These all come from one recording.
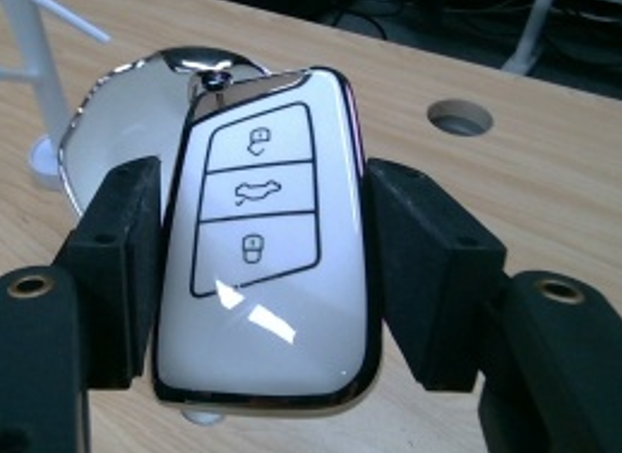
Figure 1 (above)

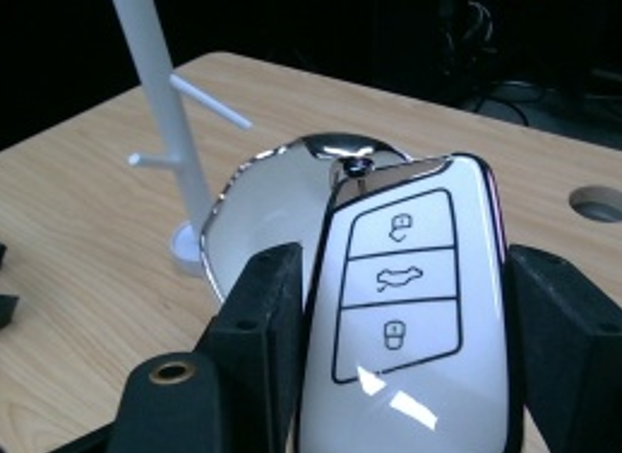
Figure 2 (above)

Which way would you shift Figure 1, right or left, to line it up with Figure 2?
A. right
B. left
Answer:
A
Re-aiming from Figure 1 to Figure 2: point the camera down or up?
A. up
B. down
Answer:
A
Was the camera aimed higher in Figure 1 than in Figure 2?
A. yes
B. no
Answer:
B
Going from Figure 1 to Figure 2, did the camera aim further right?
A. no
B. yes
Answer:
A
